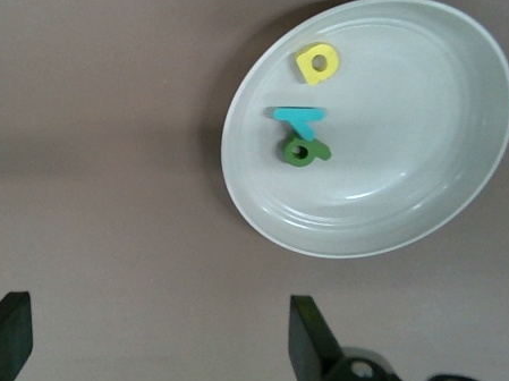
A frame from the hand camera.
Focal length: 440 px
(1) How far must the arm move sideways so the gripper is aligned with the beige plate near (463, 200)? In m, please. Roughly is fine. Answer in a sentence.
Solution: The lateral shift required before the jaws line up with the beige plate near (463, 200) is 0.21 m right.
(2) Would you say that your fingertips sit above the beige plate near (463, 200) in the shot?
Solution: No.
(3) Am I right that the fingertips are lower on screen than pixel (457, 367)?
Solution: No.
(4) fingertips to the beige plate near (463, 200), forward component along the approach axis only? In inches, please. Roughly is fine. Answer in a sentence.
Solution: The gripper's remaining advance to be level with the beige plate near (463, 200) is 6 in.
